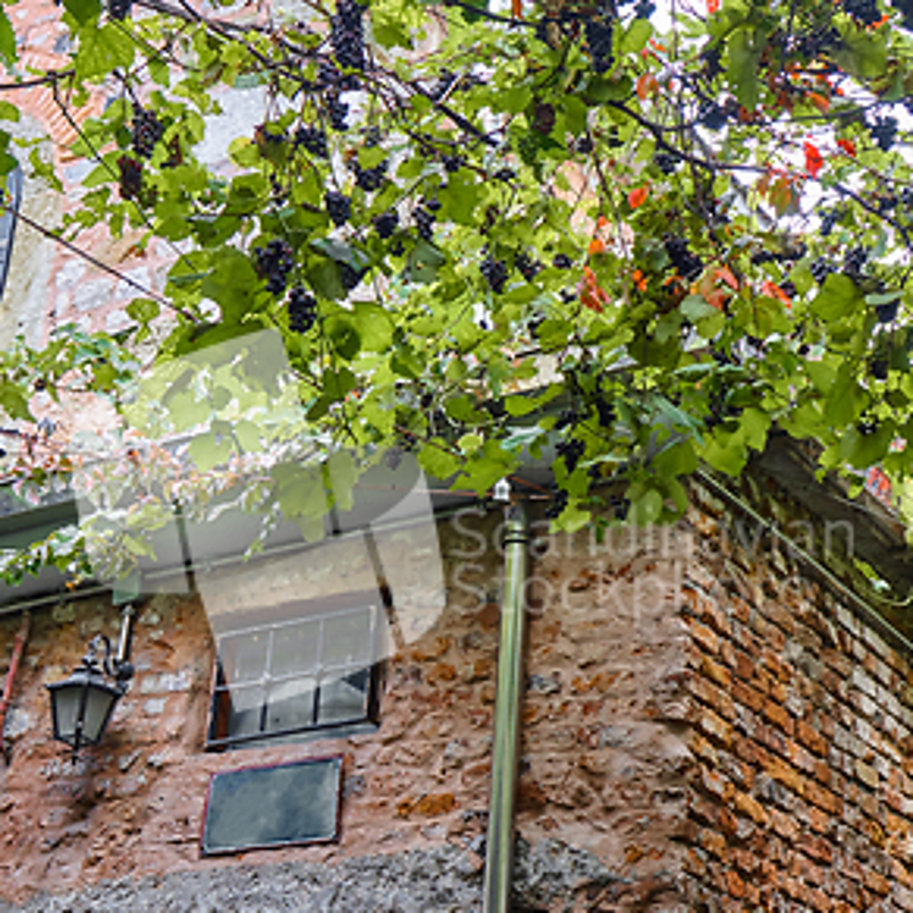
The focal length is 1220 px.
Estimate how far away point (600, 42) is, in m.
2.475
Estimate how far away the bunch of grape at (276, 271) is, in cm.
225.2
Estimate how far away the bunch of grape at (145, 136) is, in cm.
267.6
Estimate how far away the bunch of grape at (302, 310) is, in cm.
237.7
